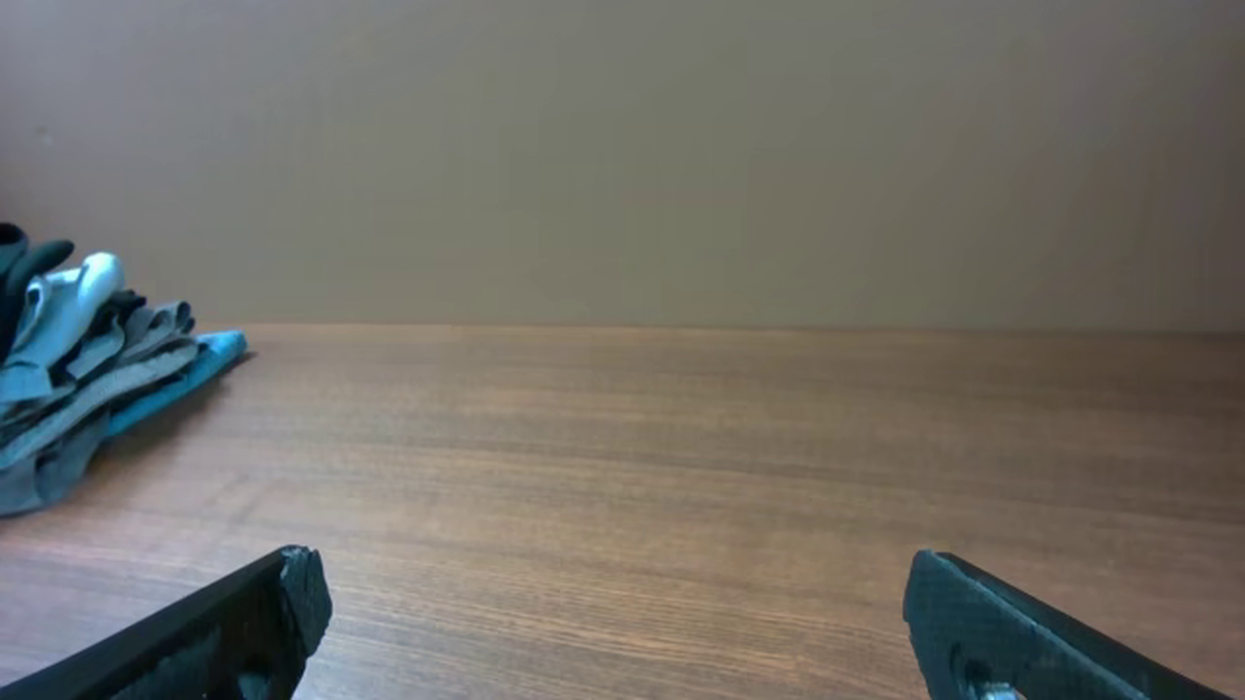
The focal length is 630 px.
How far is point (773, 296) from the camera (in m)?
0.599
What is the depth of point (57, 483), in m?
0.471
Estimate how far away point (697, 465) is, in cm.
42.7
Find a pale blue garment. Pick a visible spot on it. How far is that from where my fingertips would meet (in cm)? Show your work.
Where the fingertips would meet: pixel (615, 580), depth: about 9.5 cm
Pale blue garment: pixel (222, 347), depth: about 64.7 cm
Ahead = object depth - fingertip depth = 64.7 - 9.5 = 55.2 cm
Right of the fingertips: about -40.7 cm
Down from the fingertips: about -3.6 cm
Total distance = sqrt(ahead^2 + right^2 + down^2) = sqrt(55.2^2 + (-40.7)^2 + (-3.6)^2) = 68.7 cm
